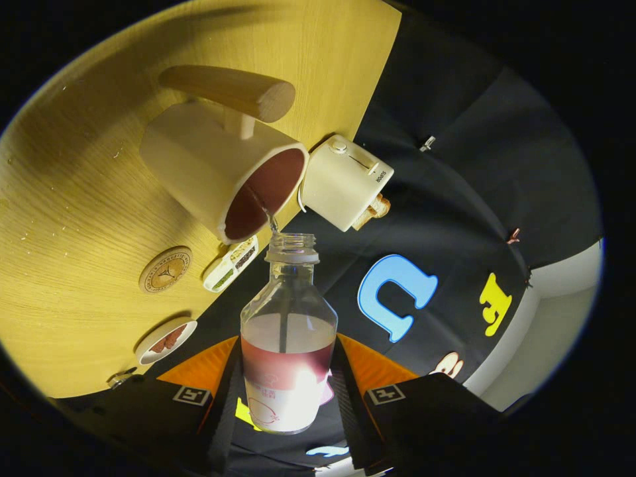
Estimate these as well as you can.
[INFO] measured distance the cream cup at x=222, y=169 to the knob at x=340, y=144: 38 cm
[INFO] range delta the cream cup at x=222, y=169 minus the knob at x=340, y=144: -32 cm
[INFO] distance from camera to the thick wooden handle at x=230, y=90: 6 cm
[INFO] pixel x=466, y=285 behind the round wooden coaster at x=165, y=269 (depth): 61 cm
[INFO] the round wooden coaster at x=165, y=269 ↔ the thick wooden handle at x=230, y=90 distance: 23 cm
